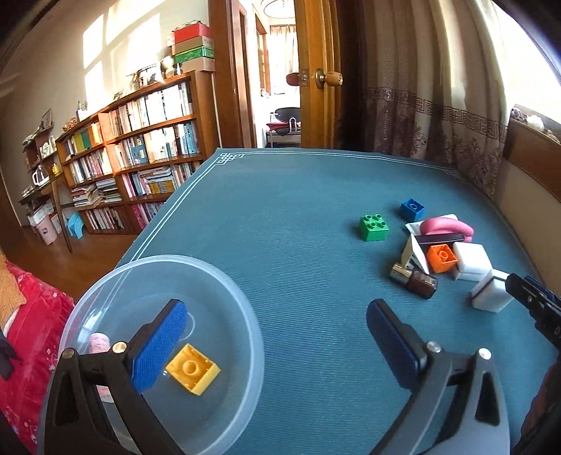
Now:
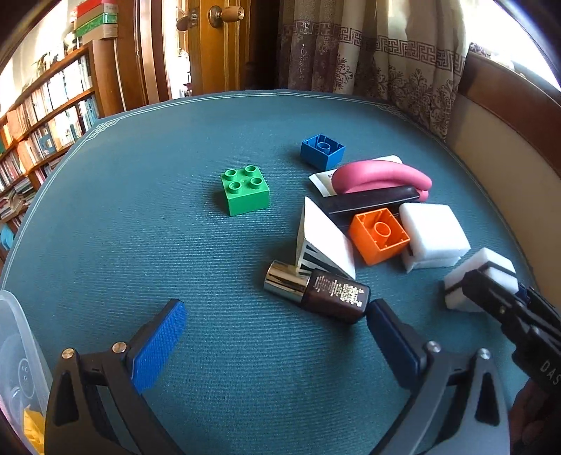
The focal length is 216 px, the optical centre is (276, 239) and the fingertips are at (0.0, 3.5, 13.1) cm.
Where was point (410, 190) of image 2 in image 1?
[460, 235]
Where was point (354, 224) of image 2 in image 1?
[430, 250]
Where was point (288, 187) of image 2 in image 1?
[393, 229]
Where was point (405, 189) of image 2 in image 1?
[457, 234]
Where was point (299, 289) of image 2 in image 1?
[406, 276]
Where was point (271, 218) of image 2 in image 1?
[387, 245]
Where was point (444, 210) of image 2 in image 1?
[478, 247]
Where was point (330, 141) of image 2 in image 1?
[416, 203]
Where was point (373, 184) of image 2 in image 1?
[440, 231]
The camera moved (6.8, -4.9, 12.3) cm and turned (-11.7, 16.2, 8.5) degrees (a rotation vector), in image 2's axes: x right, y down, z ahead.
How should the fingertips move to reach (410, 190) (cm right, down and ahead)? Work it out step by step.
In image 1: (460, 235)
Lens distortion: too large to triangulate
Depth ≈ 15.2 cm
Right of the camera ≈ 11.2 cm
Down from the camera ≈ -4.1 cm
From the fingertips = (right, down, depth) − fingertips = (11.2, -4.1, 15.2) − (0.0, 3.5, 13.1) = (11.2, -7.6, 2.1) cm
Between the fingers? no
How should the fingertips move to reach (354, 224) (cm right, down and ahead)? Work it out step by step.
In image 1: (430, 250)
Lens distortion: too large to triangulate
Depth ≈ 13.8 cm
Right of the camera ≈ 5.3 cm
Down from the camera ≈ -1.0 cm
From the fingertips = (right, down, depth) − fingertips = (5.3, -1.0, 13.8) − (0.0, 3.5, 13.1) = (5.3, -4.5, 0.7) cm
Between the fingers? no
